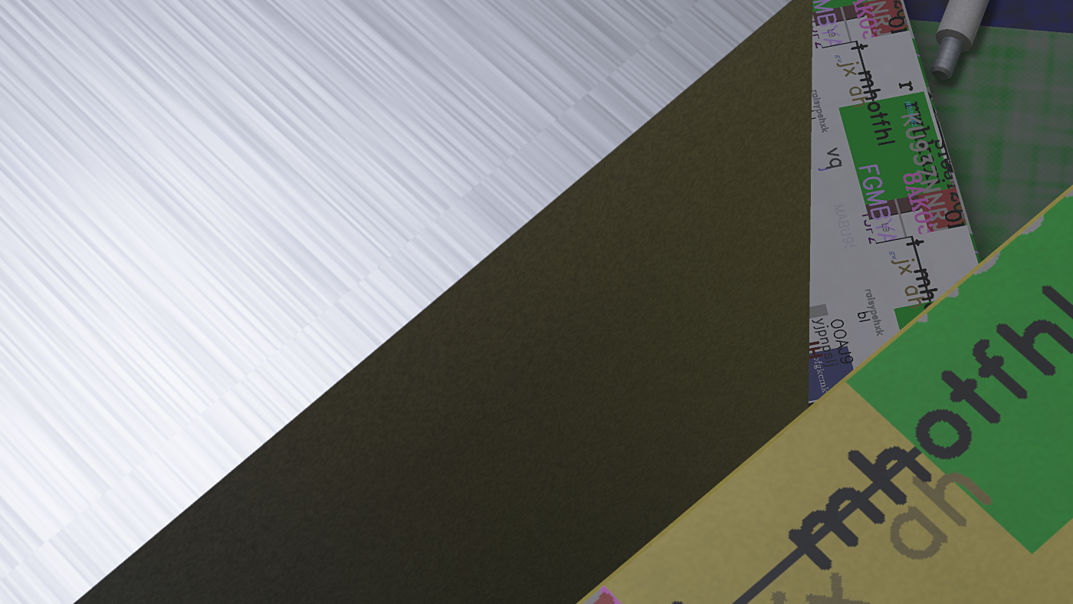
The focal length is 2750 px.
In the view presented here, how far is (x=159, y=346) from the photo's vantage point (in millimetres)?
339

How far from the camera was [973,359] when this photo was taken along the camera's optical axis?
33.3 cm

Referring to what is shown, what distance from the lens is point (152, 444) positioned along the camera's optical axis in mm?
332

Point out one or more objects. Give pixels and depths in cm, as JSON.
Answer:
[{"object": "plug", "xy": [956, 34], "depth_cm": 69.3}]

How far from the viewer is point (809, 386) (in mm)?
616

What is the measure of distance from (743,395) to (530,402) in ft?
0.219

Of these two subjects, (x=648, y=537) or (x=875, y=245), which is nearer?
(x=648, y=537)

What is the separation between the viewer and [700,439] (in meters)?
0.436

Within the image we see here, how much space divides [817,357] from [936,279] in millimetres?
34

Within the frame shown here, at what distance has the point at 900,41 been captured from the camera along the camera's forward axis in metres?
0.659

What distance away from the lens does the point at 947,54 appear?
27.21 inches

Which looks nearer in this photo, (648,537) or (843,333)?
(648,537)

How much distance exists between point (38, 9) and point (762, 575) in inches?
4.90

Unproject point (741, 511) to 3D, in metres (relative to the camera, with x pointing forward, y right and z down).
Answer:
(0.326, 0.024, 0.025)

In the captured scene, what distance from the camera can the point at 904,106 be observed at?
0.650 m

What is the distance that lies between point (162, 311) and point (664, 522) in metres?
0.132

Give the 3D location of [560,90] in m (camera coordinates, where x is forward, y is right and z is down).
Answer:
(0.352, 0.003, -0.027)

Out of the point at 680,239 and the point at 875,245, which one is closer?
the point at 680,239
